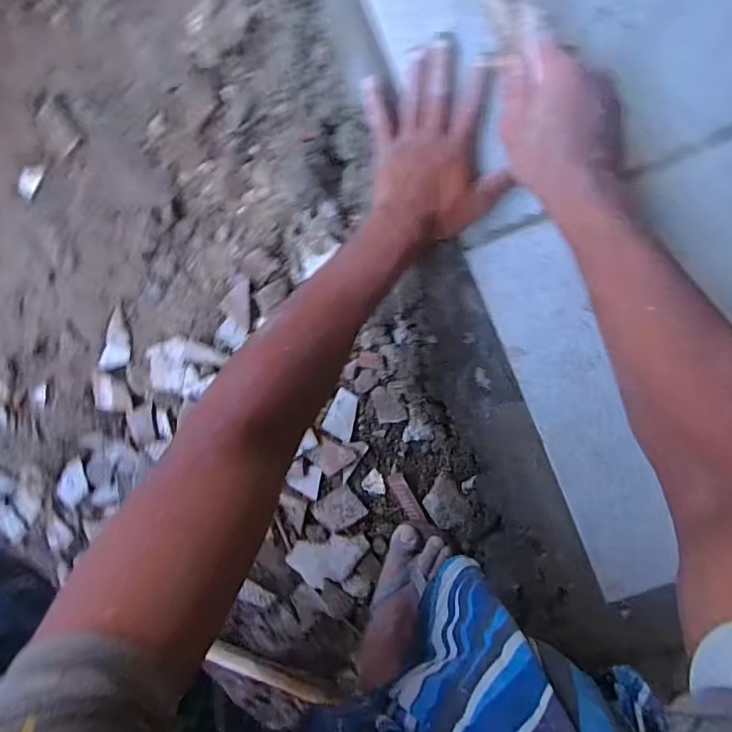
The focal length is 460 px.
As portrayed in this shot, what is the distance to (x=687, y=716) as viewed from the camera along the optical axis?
9.14 inches

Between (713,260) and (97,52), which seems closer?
(713,260)

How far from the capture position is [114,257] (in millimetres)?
583

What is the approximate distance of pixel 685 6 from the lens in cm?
42.3

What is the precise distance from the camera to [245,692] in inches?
25.53

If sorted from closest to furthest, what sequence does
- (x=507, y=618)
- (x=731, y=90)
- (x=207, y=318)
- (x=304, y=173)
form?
1. (x=507, y=618)
2. (x=731, y=90)
3. (x=304, y=173)
4. (x=207, y=318)

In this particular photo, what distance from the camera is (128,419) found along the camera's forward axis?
0.65 metres

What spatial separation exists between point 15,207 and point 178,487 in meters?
0.54

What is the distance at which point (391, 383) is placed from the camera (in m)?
0.56

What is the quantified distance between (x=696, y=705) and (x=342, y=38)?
1.922ft

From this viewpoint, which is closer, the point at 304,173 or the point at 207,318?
the point at 304,173

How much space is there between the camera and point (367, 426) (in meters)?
0.58

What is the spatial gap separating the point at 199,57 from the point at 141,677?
0.61 meters

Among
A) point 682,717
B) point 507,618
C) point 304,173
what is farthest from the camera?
point 304,173

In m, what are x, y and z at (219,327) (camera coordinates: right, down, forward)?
(-0.186, -0.048, 0.587)

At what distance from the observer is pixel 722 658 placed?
22.9cm

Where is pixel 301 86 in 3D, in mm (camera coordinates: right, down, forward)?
(-69, -302, 498)

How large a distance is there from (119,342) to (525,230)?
0.52 metres

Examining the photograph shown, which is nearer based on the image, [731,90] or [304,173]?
[731,90]

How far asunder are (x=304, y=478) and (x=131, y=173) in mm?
435

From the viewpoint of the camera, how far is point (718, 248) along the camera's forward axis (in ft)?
1.47

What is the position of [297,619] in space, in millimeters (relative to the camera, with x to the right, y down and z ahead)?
(-93, 343, 626)

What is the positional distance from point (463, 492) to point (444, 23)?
49.7cm
